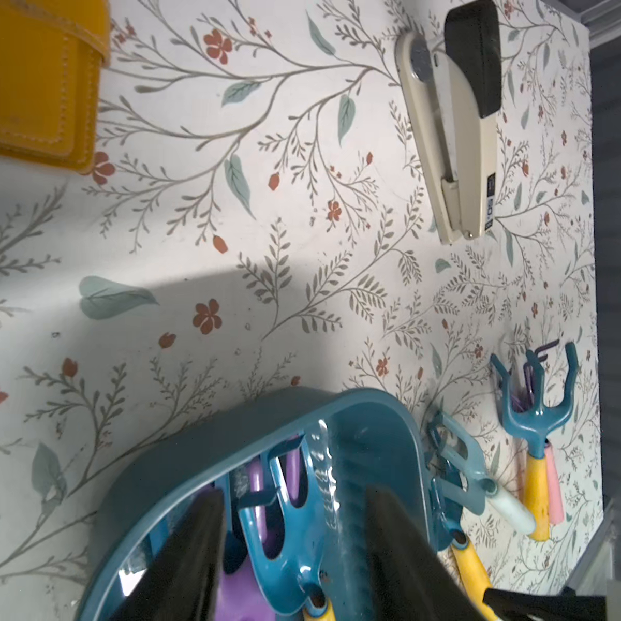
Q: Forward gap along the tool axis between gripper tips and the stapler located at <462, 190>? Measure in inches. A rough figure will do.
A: Around 8 inches to go.
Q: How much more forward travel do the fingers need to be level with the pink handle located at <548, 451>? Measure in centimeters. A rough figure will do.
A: About 21 centimeters along the axis.
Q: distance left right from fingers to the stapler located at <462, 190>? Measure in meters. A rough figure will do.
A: My estimate is 0.13 meters right.
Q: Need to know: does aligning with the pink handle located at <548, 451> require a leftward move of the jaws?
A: No.
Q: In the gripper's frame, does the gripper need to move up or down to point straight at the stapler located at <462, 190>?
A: It's up in the gripper's frame.
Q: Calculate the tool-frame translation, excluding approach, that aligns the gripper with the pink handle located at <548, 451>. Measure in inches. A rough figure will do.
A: Shift 11 inches right and 8 inches down.
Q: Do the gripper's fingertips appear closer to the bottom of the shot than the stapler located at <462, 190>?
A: Yes.
